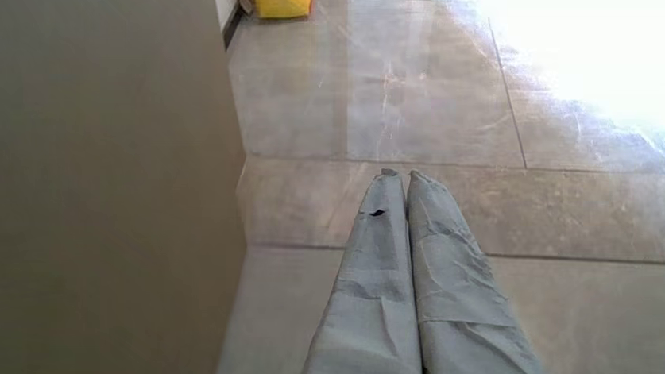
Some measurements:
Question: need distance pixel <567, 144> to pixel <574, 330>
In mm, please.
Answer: Looks like 513 mm.

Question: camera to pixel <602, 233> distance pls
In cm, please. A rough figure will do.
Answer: Somewhere near 98 cm.

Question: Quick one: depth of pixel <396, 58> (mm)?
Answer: Looks like 1472 mm.

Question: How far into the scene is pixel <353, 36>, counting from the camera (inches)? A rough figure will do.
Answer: Around 62 in.

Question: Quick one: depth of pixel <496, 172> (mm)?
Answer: 1118 mm or so.

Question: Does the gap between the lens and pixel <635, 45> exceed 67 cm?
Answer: yes

